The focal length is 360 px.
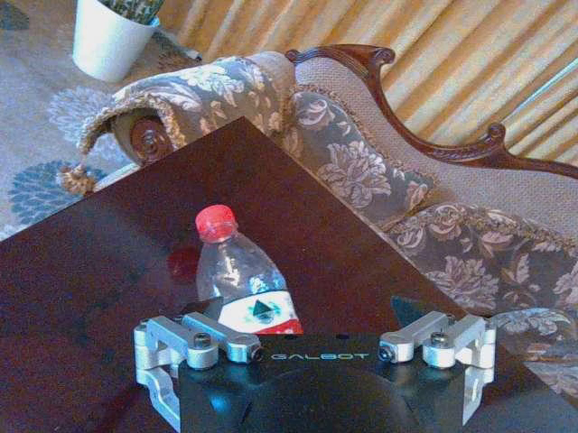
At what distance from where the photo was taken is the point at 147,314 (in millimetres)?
266

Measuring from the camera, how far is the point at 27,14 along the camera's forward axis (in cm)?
166.0

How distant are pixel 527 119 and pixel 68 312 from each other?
7.198 ft

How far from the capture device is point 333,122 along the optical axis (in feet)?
4.463

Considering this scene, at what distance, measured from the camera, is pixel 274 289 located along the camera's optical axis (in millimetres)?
264

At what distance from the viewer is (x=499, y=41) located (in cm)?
172.9

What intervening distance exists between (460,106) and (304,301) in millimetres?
1921

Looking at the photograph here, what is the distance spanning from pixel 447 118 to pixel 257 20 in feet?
3.973

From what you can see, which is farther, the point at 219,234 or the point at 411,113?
the point at 411,113

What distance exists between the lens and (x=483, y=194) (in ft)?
4.999

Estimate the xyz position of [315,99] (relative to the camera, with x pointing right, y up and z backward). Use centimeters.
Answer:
(9.6, 46.2, -135.0)

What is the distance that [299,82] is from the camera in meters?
1.480

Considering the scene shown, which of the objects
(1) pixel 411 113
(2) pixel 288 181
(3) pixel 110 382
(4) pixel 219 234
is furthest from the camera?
(1) pixel 411 113

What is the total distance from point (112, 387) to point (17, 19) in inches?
80.80

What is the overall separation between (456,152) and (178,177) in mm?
1479

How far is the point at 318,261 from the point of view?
0.423 meters

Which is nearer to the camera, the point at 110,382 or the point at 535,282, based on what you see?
the point at 110,382

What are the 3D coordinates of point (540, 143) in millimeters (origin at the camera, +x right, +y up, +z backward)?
(1353, 418, -1908)

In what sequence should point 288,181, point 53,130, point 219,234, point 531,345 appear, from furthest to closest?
point 53,130, point 531,345, point 288,181, point 219,234

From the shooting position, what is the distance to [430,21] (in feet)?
5.796

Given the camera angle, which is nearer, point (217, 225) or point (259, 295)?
point (259, 295)

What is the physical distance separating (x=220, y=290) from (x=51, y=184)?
4.094 feet

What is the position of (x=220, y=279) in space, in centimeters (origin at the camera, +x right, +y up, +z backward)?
(-5.1, -4.3, -26.1)
